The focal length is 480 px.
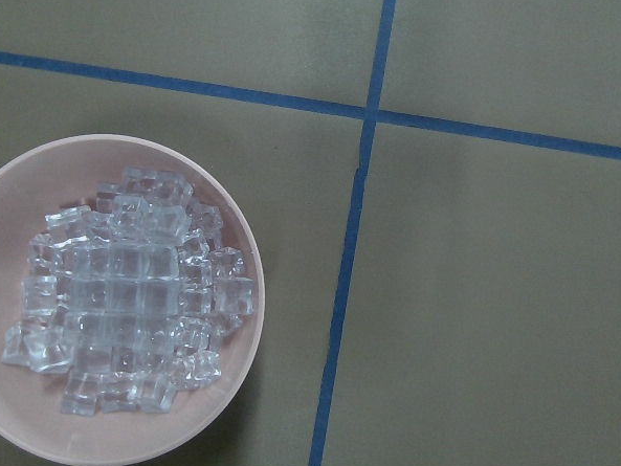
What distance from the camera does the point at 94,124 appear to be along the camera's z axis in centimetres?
39.4

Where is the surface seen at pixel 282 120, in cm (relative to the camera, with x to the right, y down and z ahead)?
(-2.3, -9.1, 39.5)

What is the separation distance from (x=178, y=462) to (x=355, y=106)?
0.319 metres

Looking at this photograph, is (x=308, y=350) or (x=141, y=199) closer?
(x=141, y=199)

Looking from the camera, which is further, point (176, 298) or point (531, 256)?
point (531, 256)

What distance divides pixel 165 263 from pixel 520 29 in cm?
33.6

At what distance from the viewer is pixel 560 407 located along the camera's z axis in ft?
1.265

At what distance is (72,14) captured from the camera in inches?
15.69

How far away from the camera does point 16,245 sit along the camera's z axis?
13.22 inches

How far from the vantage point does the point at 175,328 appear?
0.336 metres

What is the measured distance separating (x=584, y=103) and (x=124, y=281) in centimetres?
38.3

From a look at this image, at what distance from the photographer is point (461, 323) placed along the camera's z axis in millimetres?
388

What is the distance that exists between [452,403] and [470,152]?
0.663ft

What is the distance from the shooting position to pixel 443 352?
1.271 ft

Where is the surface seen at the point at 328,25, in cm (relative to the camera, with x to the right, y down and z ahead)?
(1.5, -17.0, 39.8)

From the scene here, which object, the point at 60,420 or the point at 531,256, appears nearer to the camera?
the point at 60,420

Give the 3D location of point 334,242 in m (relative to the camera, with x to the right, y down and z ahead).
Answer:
(0.019, 0.008, 0.391)

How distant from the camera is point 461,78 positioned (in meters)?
0.397

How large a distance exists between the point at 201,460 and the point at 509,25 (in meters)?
0.431

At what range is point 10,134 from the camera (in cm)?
39.4

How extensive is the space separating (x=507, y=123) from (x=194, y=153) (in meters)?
0.255
